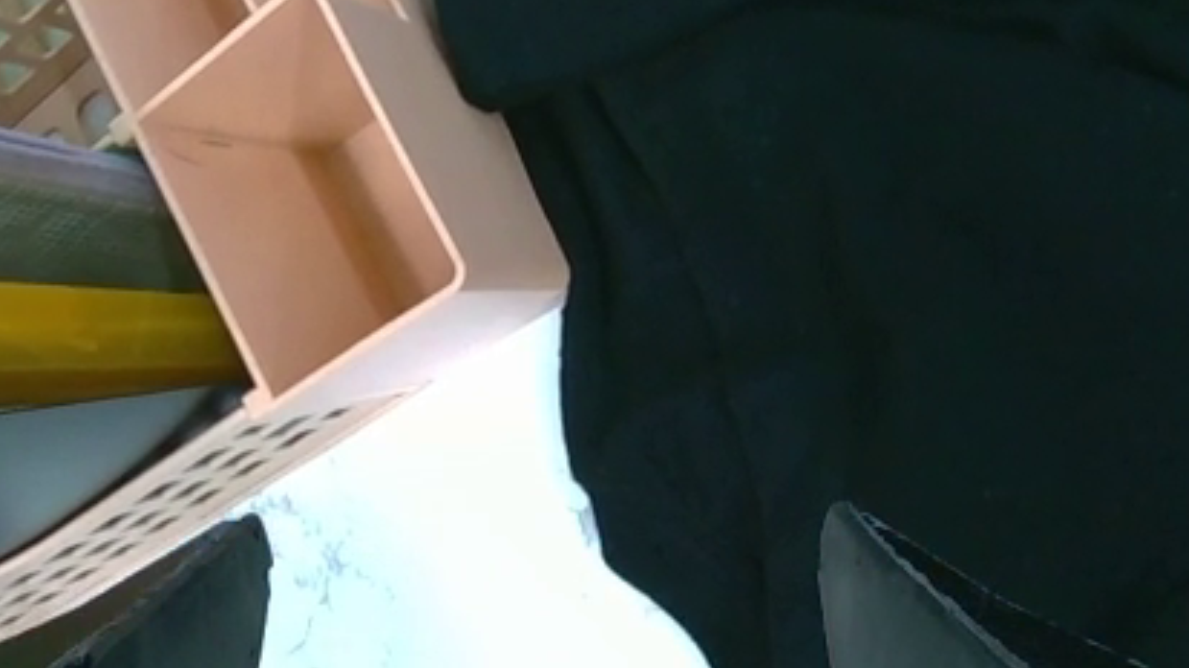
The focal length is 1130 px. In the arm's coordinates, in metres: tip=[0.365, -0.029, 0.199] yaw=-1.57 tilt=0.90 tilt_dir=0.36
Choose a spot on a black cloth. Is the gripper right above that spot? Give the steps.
Black cloth: at (968, 73)
Where the gripper would land: (802, 435)
Gap right in the image ~ 0.042 m
Gap up in the image ~ 0.092 m
Image right, in the arm's axes = (cos(yaw), sin(yaw)) = (cos(-1.57), sin(-1.57)) = (0.001, -1.000)
Image up, in the arm's axes = (-sin(yaw), cos(yaw)) = (1.000, 0.001)
Move = gap right * image right + gap up * image up = 0.042 * (0.001, -1.000) + 0.092 * (1.000, 0.001) = (0.092, -0.042) m
New position = tip + move = (0.365, -0.029) + (0.092, -0.042) = (0.457, -0.071) m
Distance to move = sqrt(0.092**2 + (-0.042)**2) = 0.101 m
Lined up (within 0.02 m)? 0.101 >= 0.02, so no
